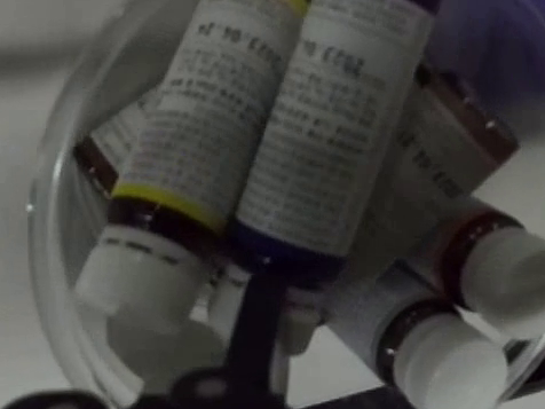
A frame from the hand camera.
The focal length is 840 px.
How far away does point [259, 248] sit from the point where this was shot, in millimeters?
161
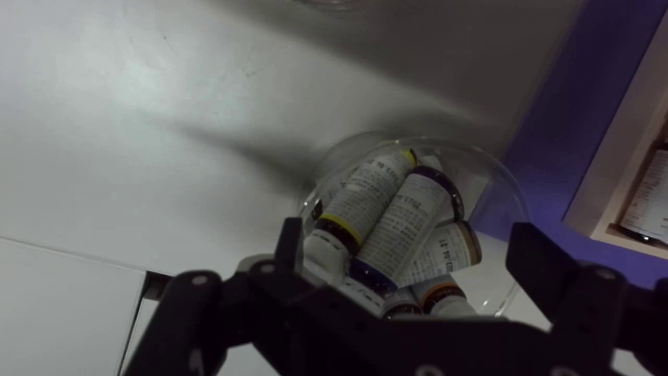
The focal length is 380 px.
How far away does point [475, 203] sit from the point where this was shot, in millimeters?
253
